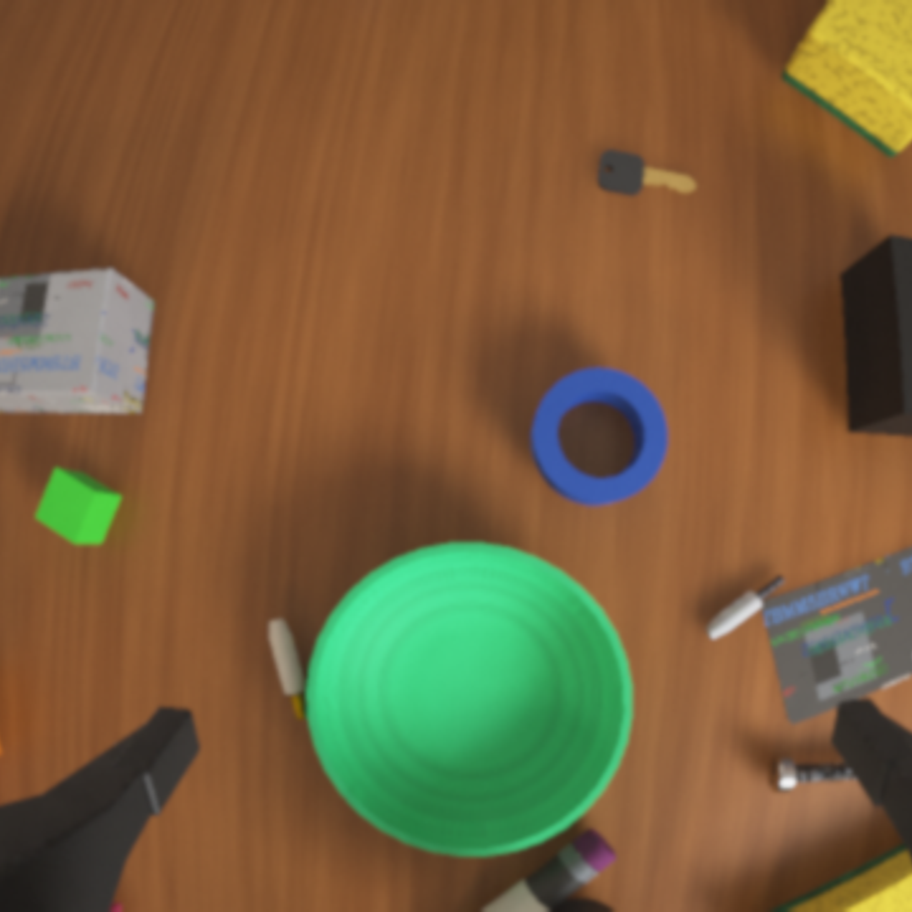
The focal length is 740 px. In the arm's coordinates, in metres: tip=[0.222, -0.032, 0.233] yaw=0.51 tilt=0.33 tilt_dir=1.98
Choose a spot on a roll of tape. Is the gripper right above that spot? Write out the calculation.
Roll of tape: at (629, 406)
Going straight down, the gripper lands at: (498, 624)
Error right in the image ~ 0.049 m
Error up in the image ~ 0.080 m
Image right, in the arm's axes = (cos(yaw), sin(yaw)) = (cos(0.51), sin(0.51)) = (0.873, 0.488)
Image up, in the arm's axes = (-sin(yaw), cos(yaw)) = (-0.488, 0.873)
Move = error right * image right + error up * image up = 0.049 * (0.873, 0.488) + 0.080 * (-0.488, 0.873) = (0.004, 0.094) m
Goal = tip + move = (0.222, -0.032) + (0.004, 0.094) = (0.226, 0.062) m
Length of the move = sqrt(0.004**2 + 0.094**2) = 0.094 m
Lined up (within 0.02 m)? 0.094 >= 0.02, so no
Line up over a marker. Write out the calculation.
Marker: at (558, 875)
Going straight down, the gripper lands at: (498, 624)
Error right in the image ~ 0.020 m
Error up in the image ~ -0.097 m
Image right, in the arm's axes = (cos(yaw), sin(yaw)) = (cos(0.51), sin(0.51)) = (0.873, 0.488)
Image up, in the arm's axes = (-sin(yaw), cos(yaw)) = (-0.488, 0.873)
Move = error right * image right + error up * image up = 0.020 * (0.873, 0.488) + (-0.097) * (-0.488, 0.873) = (0.065, -0.075) m
Goal = tip + move = (0.222, -0.032) + (0.065, -0.075) = (0.287, -0.107) m
Length of the move = sqrt(0.065**2 + (-0.075)**2) = 0.099 m
Lined up to begin with (within 0.02 m)? 0.099 >= 0.02, so no
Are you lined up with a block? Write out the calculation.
Block: at (77, 507)
Going straight down, the gripper lands at: (498, 624)
Error right in the image ~ -0.163 m
Error up in the image ~ 0.042 m
Image right, in the arm's axes = (cos(yaw), sin(yaw)) = (cos(0.51), sin(0.51)) = (0.873, 0.488)
Image up, in the arm's axes = (-sin(yaw), cos(yaw)) = (-0.488, 0.873)
Move = error right * image right + error up * image up = -0.163 * (0.873, 0.488) + 0.042 * (-0.488, 0.873) = (-0.163, -0.043) m
Goal = tip + move = (0.222, -0.032) + (-0.163, -0.043) = (0.059, -0.075) m
Length of the move = sqrt((-0.163)**2 + (-0.043)**2) = 0.169 m
Lined up (within 0.02 m)? 0.169 >= 0.02, so no
